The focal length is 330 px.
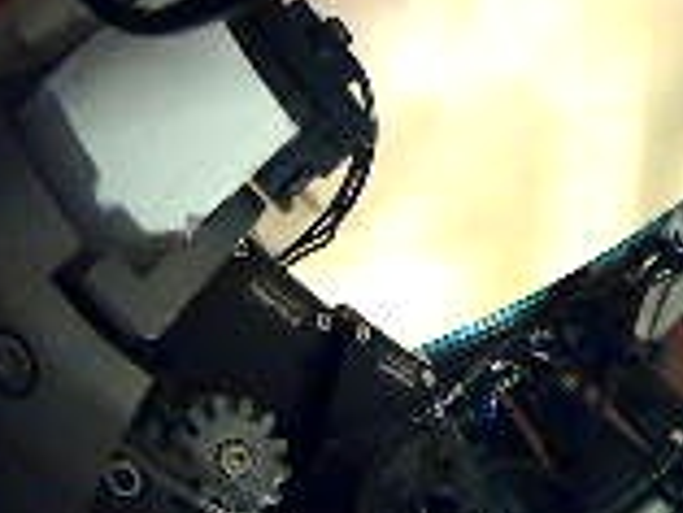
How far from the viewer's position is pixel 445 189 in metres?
0.136

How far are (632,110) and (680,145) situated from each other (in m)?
0.081

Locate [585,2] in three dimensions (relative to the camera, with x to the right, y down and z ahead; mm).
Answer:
(97, -100, 81)

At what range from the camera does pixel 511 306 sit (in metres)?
0.288

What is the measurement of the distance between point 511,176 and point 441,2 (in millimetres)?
86

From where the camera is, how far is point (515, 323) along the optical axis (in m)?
0.313

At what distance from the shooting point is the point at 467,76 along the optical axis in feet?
0.337

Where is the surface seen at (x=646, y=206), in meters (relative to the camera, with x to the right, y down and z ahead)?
(0.214, -0.018, 0.172)

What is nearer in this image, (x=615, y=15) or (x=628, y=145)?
(x=615, y=15)

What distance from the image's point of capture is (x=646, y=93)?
112mm

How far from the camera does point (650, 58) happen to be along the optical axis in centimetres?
9.8

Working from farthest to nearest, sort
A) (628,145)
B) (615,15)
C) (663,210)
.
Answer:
1. (663,210)
2. (628,145)
3. (615,15)

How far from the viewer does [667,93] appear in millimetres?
113

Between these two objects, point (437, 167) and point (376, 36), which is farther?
point (437, 167)

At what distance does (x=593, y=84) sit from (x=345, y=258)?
14.4 cm

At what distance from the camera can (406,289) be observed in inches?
6.82

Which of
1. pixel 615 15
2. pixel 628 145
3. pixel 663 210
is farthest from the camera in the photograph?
pixel 663 210

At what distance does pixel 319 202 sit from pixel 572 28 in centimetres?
13.0

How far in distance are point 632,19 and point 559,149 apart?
7.9cm

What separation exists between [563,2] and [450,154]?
0.269 ft

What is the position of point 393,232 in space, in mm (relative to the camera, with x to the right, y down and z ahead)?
(23, -10, 148)

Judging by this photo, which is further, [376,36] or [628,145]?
[628,145]

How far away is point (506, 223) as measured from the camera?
0.155 metres
